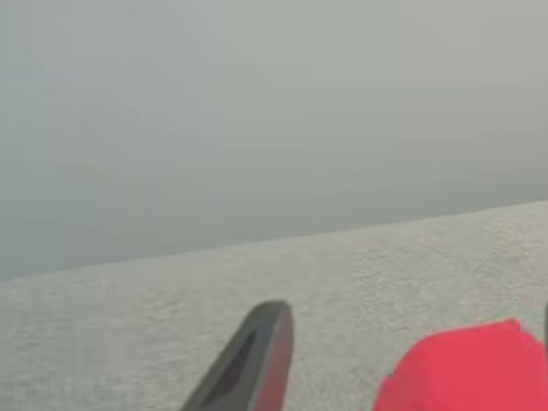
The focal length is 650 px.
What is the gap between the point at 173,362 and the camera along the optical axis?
307 millimetres

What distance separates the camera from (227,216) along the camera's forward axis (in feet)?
2.020

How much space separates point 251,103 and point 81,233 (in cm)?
18.6

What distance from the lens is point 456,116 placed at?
0.607 metres

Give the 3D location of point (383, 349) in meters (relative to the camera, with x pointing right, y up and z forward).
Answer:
(0.056, -0.074, 0.323)

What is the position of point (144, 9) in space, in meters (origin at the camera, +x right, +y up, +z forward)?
(-0.090, 0.139, 0.504)

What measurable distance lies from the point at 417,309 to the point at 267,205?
28.4 cm

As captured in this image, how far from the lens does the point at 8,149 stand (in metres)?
0.543

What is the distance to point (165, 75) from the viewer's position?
0.533 metres

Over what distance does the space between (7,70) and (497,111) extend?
0.417 meters

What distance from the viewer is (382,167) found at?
62.1 centimetres

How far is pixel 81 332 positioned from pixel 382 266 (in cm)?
17.2

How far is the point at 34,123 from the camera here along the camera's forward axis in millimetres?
535

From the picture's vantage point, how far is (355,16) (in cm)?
53.6

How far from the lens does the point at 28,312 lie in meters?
0.337

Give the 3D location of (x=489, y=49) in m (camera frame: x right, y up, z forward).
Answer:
(0.194, 0.142, 0.577)
